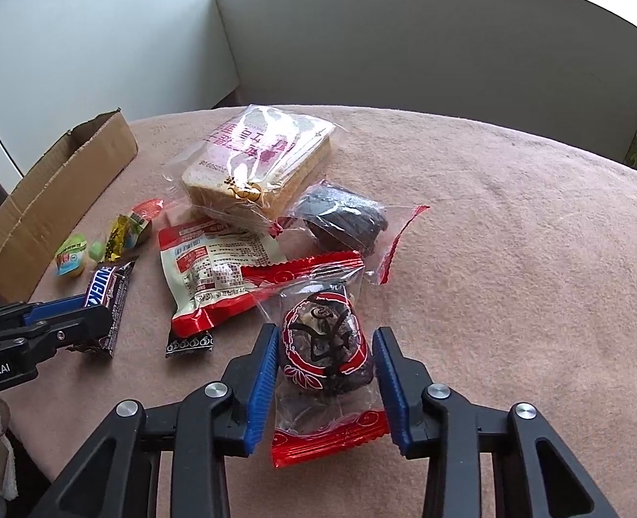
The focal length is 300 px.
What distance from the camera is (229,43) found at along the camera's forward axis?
0.636 metres

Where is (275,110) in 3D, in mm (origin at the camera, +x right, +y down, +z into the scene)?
(-36, -124, 228)

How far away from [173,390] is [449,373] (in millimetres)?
138

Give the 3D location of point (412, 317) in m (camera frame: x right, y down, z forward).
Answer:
(0.047, 0.029, 0.144)

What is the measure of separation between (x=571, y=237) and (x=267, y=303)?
198 millimetres

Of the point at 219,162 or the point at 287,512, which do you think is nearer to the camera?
the point at 287,512

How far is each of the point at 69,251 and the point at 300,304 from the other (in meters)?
0.221

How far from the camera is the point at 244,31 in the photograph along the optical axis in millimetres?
598

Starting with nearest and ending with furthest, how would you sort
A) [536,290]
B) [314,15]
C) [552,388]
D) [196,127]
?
[552,388]
[536,290]
[196,127]
[314,15]

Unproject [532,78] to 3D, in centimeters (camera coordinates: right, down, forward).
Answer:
(47.1, -39.9, 44.8)

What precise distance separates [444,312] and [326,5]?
69.1 centimetres

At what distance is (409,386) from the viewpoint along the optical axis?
0.078m

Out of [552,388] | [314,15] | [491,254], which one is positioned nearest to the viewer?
[552,388]

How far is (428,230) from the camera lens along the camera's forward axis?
0.573 ft

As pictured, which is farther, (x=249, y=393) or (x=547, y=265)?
(x=547, y=265)

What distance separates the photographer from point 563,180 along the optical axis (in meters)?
0.182

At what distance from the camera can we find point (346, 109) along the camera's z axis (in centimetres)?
27.8

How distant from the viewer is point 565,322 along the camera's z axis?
0.400 feet

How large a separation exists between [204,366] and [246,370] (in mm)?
72

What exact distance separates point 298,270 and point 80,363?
169mm

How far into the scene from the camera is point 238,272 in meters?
0.165

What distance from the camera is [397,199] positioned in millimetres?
193

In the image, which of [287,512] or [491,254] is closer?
[287,512]
